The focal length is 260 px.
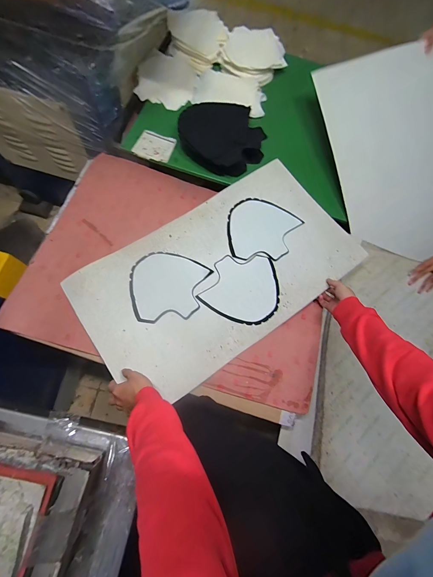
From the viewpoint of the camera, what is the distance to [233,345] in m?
0.653

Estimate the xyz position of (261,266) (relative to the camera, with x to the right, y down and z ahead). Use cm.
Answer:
(12.3, -6.0, 70.9)

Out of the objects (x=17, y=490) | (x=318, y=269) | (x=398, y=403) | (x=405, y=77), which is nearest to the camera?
(x=17, y=490)

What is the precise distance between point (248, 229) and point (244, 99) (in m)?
0.474

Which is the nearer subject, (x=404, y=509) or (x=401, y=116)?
(x=404, y=509)

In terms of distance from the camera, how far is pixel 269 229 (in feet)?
2.418

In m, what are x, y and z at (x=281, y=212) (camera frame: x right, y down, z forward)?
(0.190, -0.224, 0.757)

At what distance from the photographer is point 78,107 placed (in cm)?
73.3

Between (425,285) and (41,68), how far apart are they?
49.50 inches

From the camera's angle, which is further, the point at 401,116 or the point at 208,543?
the point at 401,116

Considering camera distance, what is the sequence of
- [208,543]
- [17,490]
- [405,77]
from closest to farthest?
[208,543]
[17,490]
[405,77]

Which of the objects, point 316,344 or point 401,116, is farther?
point 401,116

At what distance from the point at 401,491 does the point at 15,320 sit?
1074 millimetres

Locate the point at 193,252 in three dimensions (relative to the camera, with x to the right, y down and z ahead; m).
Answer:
(-0.064, -0.099, 0.712)

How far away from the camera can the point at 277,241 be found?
731 millimetres

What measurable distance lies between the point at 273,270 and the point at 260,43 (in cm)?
78.9

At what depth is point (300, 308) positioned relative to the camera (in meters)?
0.682

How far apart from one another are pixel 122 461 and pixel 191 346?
0.276 m

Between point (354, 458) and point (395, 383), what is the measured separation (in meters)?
0.468

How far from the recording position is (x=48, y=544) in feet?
1.035

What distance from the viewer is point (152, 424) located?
405 mm

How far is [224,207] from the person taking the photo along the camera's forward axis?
2.475 feet

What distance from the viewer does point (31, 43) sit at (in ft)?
1.931
